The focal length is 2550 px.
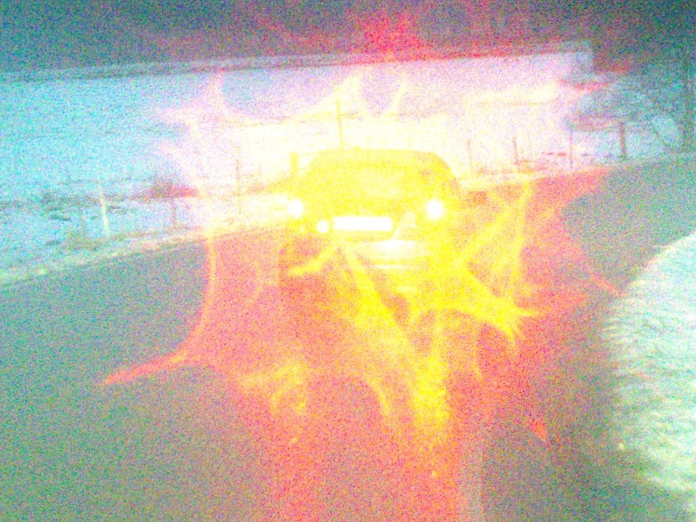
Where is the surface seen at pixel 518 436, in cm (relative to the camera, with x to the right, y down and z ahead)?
(94, 97, 1414)

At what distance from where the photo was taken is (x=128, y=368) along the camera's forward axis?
17.1m

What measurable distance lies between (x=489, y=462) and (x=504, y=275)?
32.2ft

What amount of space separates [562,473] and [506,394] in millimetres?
4051

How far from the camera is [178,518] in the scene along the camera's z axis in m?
10.7

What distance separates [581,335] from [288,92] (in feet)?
11.6

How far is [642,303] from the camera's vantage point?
988 inches

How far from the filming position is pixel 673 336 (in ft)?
69.8

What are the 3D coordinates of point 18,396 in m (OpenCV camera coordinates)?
(-2.09, 0.85, 16.06)

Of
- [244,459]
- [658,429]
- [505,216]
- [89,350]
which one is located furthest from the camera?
[505,216]

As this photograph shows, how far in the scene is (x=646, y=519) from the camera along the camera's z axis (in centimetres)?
1124

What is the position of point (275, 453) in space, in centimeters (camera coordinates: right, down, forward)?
(-36, 96, 1283)

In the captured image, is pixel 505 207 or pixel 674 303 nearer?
pixel 505 207

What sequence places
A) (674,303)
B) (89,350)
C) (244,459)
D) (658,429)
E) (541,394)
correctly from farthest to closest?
(674,303) → (89,350) → (541,394) → (658,429) → (244,459)

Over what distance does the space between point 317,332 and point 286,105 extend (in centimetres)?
204

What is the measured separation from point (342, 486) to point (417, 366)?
1087 cm

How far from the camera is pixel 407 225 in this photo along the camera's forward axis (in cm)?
2260

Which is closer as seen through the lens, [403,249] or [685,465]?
[685,465]

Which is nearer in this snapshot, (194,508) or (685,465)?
(194,508)

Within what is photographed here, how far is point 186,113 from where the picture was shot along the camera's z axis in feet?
74.5

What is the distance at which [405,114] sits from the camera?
2265 cm

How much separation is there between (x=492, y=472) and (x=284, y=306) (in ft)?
34.2

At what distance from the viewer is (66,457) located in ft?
42.1
